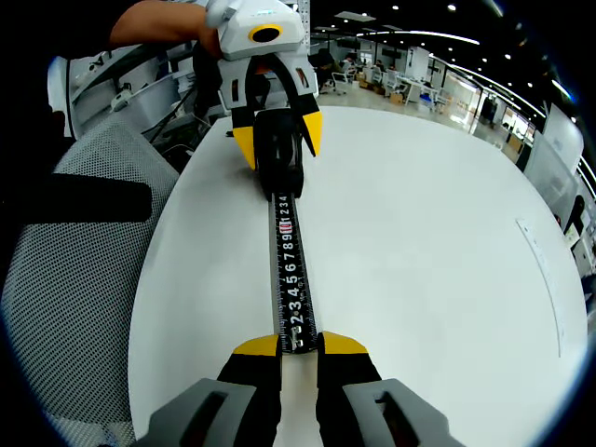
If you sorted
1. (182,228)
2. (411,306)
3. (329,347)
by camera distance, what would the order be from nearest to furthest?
(329,347)
(411,306)
(182,228)

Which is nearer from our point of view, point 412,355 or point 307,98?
point 412,355

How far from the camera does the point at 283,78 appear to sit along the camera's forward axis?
0.510 feet

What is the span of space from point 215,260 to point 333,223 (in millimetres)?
116

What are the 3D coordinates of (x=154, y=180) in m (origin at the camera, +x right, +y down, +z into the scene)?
(-0.219, -0.084, 0.227)

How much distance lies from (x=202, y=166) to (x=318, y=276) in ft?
0.790

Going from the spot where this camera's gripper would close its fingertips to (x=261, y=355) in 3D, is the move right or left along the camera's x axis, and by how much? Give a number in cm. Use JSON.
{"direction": "left", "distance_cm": 2.2}

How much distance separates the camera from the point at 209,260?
0.165 meters

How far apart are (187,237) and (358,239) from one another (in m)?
0.170

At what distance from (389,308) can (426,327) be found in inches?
1.52

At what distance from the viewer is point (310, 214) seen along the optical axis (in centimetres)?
19.4

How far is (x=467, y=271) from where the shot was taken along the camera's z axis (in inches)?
5.79

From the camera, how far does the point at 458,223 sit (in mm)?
183

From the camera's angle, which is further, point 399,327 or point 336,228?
point 336,228

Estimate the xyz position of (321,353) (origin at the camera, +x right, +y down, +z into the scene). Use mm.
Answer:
(10, 57, 84)

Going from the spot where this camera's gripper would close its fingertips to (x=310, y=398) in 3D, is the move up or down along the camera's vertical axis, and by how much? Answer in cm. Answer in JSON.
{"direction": "down", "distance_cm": 4.6}

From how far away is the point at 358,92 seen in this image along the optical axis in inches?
133.39

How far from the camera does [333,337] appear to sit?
9.4cm

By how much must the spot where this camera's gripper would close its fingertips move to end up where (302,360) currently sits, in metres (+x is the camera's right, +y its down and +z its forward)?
(-0.003, 0.023, -0.010)

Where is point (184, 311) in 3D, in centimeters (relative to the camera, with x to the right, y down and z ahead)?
(-9.7, 6.3, 13.6)

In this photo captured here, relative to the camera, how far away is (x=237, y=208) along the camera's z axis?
20.2 centimetres

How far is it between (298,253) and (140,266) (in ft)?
0.628

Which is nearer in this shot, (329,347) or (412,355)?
(329,347)

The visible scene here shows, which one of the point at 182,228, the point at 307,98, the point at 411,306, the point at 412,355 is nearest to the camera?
the point at 412,355

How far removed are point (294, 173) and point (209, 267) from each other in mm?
121

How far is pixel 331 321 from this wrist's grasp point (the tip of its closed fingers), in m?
0.019

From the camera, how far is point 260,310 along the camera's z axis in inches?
5.45
